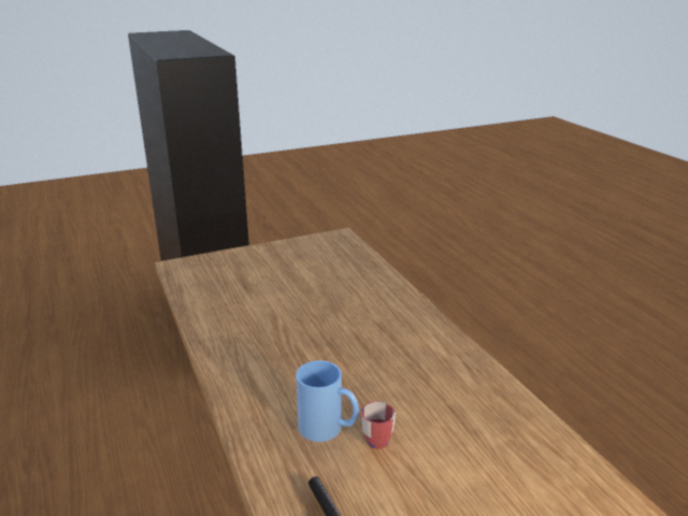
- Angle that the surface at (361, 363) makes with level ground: 0°
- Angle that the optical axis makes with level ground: 27°
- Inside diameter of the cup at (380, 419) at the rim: 5 cm
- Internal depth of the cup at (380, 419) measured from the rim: 6 cm
